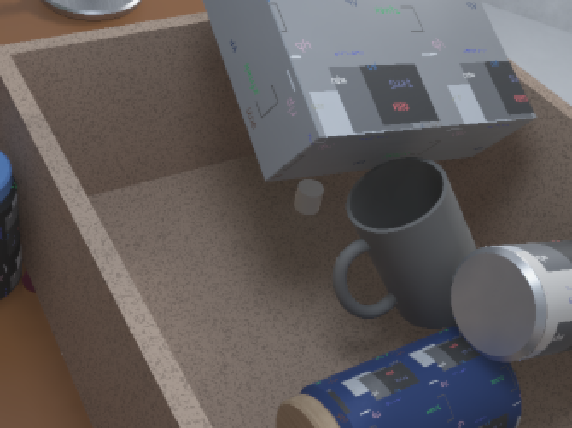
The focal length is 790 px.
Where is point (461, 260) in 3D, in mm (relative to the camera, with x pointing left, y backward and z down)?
(-121, -562, 31)

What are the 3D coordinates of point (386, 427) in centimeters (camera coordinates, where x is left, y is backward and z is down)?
(-6.1, -50.3, 13.0)

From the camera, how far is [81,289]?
48.3 centimetres

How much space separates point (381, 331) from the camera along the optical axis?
65.6 centimetres

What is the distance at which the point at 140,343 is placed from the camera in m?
0.403

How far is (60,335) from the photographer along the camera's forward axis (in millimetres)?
575

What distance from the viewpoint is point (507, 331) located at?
0.519 meters

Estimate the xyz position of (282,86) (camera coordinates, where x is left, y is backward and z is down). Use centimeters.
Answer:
(0.2, -49.9, -8.2)

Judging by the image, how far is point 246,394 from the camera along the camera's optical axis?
23.23 inches

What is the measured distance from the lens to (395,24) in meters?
0.558

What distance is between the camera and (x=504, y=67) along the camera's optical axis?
1.989 ft

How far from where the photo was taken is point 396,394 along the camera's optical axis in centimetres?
51.6
